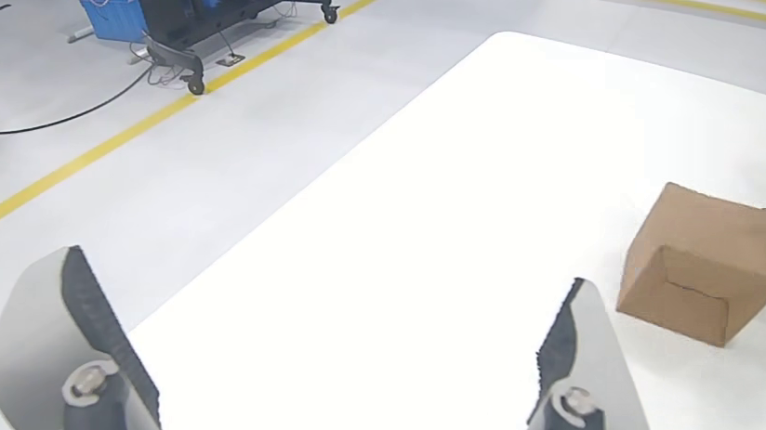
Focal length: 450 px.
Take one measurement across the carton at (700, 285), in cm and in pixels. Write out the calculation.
Physical span ≈ 10.9 cm
Edges: (684, 335), (729, 201)
Span in the image = √((729 − 684)² + (335 − 201)²) = 141 px
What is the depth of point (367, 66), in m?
2.070
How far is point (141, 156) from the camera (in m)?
1.711
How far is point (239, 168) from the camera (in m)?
1.586
